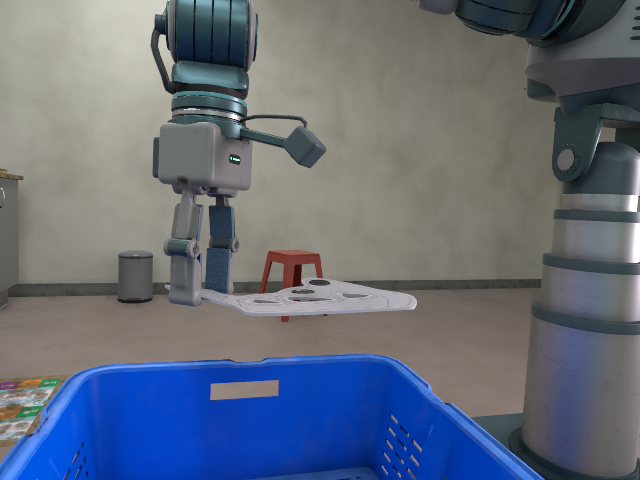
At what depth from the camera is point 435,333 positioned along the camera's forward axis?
2.84 meters

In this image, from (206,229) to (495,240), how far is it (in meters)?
2.98

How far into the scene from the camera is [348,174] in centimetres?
404.6

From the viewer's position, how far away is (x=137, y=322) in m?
2.76

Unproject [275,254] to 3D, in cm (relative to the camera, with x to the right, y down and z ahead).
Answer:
(-31.7, 10.3, 310.6)

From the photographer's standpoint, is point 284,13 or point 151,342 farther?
point 284,13

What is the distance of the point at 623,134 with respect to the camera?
696 mm

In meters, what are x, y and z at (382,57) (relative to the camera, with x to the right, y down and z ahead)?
(0.581, -1.696, 4.051)

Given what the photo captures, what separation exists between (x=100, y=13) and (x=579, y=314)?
150.43 inches

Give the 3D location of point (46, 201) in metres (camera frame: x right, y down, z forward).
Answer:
(-2.069, -0.291, 3.298)

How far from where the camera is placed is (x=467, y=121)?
4399 millimetres

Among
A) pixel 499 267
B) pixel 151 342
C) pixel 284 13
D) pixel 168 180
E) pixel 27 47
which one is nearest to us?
pixel 168 180

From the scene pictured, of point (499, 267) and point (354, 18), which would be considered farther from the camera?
point (499, 267)

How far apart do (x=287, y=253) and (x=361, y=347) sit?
89.5cm

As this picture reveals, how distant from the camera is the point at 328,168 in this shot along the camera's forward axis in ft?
13.05

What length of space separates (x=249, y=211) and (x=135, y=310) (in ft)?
4.08

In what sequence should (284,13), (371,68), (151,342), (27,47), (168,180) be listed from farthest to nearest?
1. (371,68)
2. (284,13)
3. (27,47)
4. (151,342)
5. (168,180)

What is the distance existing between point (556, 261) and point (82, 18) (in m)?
3.77

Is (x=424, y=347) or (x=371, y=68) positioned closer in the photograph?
(x=424, y=347)

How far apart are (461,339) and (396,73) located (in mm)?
2595

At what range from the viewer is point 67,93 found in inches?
129.12

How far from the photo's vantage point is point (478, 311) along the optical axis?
3542mm

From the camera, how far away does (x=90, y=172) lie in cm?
337.4
